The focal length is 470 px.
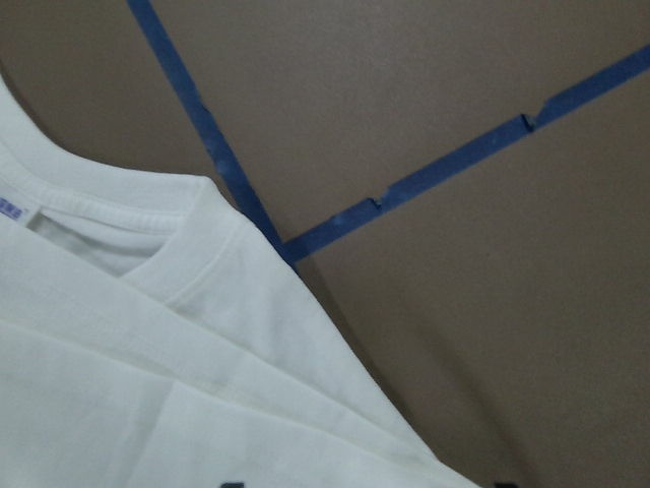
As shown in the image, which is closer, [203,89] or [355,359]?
[355,359]

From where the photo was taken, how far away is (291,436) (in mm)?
188

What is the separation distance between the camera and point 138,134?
0.714ft

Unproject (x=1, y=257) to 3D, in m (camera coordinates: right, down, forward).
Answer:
(-0.144, 0.007, 0.207)

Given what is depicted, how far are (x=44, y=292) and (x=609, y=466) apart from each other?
24.4 centimetres

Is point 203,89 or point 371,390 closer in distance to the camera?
point 371,390

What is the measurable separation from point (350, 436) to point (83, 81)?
202 mm

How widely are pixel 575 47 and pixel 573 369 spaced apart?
0.459 ft

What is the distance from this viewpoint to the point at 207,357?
196mm

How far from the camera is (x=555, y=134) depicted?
204 mm

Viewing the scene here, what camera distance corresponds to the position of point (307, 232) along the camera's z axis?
0.677 ft

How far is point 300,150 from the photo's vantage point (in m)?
0.21

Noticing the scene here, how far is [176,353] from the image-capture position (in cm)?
19.6

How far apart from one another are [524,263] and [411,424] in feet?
0.27

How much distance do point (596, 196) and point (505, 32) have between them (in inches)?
3.30

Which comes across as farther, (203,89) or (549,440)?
(203,89)

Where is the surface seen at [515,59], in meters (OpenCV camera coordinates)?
(0.084, -0.082, 0.210)

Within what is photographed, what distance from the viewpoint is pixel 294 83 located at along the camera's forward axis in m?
0.22

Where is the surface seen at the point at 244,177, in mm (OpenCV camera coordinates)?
(-37, -29, 212)

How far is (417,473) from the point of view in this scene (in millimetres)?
184

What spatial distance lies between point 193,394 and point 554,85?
0.667ft
